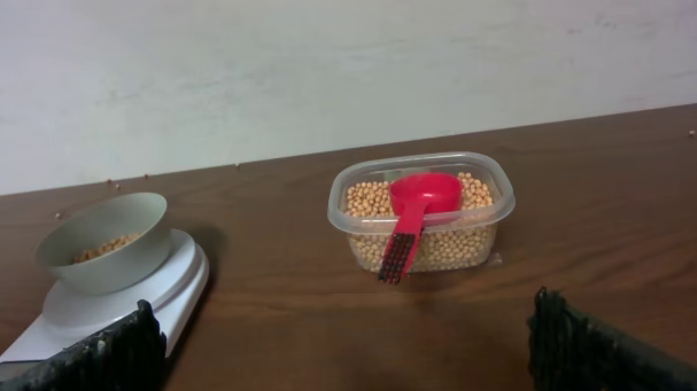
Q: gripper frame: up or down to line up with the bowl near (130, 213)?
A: Down
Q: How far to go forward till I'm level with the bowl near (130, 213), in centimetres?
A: ~28.8 cm
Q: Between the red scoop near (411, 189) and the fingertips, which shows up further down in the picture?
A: The fingertips
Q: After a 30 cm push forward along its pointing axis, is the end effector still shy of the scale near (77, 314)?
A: No
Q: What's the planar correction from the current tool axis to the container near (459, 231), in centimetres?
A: 10.0 cm right / 7.7 cm down
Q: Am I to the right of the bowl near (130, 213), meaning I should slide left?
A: Yes
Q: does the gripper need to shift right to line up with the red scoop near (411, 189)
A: Yes
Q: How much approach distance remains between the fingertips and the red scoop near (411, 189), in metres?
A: ~0.253 m
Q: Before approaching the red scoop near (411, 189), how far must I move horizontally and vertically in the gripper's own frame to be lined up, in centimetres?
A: 6.8 cm right / 6.2 cm down
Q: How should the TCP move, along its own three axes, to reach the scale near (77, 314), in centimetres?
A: 22.7 cm left / 15.0 cm down / 17.8 cm forward
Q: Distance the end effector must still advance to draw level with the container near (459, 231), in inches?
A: ~7.9 in
